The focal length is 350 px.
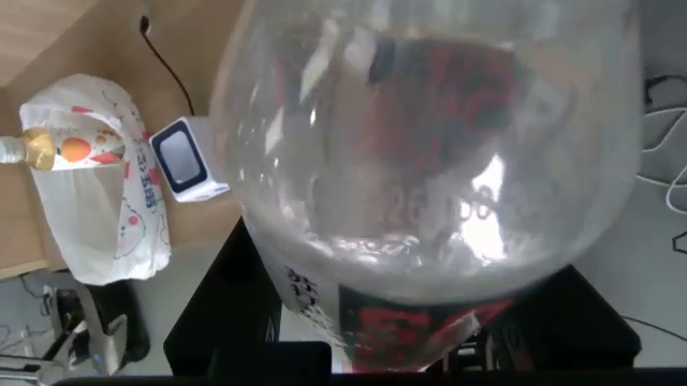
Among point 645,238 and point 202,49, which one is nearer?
point 202,49

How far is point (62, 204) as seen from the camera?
619 mm

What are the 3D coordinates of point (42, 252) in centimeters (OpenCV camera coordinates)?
(-74.8, 15.0, 87.9)

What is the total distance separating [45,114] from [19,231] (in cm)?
47.0

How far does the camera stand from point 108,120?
0.555 m

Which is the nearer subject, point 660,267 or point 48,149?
point 48,149

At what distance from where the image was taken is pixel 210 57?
54.7 cm

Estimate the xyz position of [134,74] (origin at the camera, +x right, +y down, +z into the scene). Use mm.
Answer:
(-384, -220, 652)

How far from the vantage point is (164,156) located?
518 millimetres

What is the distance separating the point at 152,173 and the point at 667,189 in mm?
1135

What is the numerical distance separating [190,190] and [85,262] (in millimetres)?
279

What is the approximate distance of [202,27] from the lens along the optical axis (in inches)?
21.68

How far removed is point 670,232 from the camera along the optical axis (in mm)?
860

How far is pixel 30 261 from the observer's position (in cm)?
85.9

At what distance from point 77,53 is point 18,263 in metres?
0.521

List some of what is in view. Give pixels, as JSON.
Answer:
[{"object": "bottle", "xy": [429, 160]}]

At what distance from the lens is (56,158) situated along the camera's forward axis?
1.791 ft
